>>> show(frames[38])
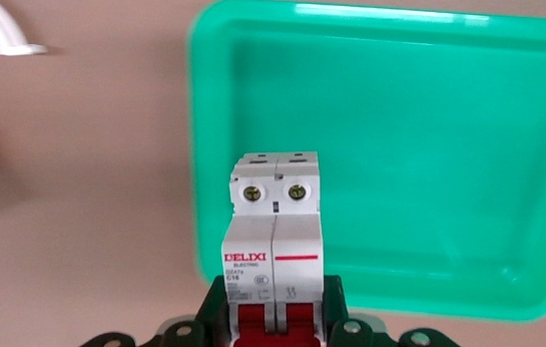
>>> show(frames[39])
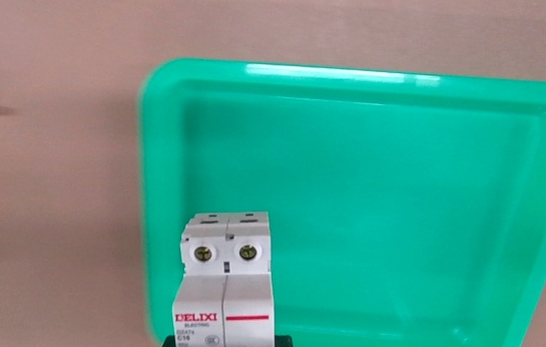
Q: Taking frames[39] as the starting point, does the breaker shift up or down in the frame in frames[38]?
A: up
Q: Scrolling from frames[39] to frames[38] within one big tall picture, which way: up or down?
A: down
